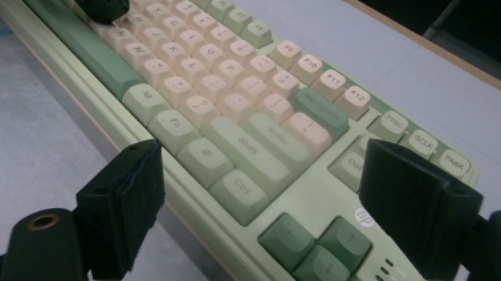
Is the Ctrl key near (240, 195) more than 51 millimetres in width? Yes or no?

No

